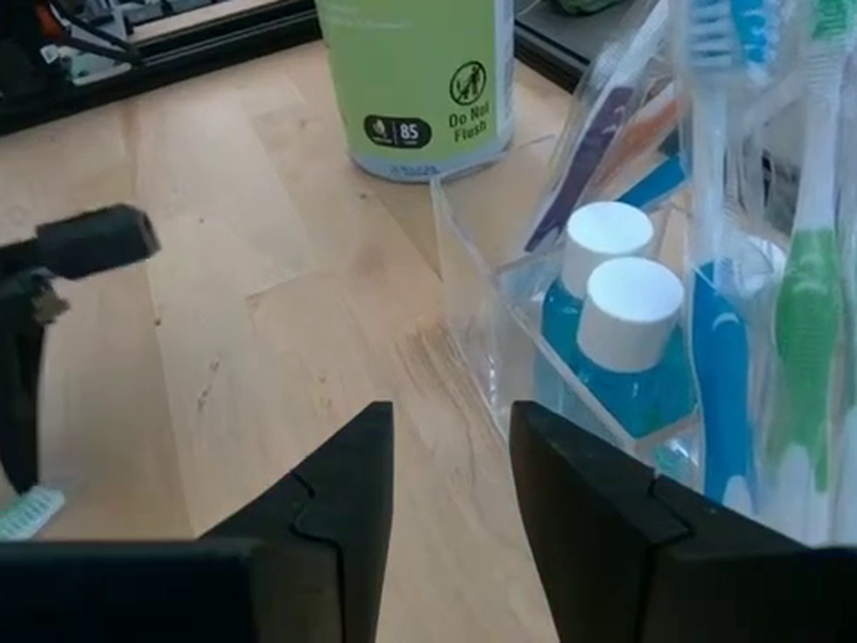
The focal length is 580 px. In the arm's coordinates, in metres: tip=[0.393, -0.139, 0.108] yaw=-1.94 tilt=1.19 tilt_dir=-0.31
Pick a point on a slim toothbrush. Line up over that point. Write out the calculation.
Slim toothbrush: at (807, 306)
Going straight down, the gripper lands at: (480, 627)
Gap right in the image ≈ 0.077 m
Gap up in the image ≈ 0.025 m
Image right, in the arm's axes = (cos(yaw), sin(yaw)) = (cos(-1.94), sin(-1.94)) = (-0.361, -0.933)
Image up, in the arm's axes = (-sin(yaw), cos(yaw)) = (0.933, -0.361)
Move = gap right · image right + gap up · image up = 0.077 · (-0.361, -0.933) + 0.025 · (0.933, -0.361) = (-0.004, -0.081) m
New position = tip + move = (0.393, -0.139) + (-0.004, -0.081) = (0.389, -0.220) m
Distance to move = √((-0.004)² + (-0.081)²) = 0.081 m
Lined up before the move (within 0.02 m)? 0.081 ≥ 0.02, so no
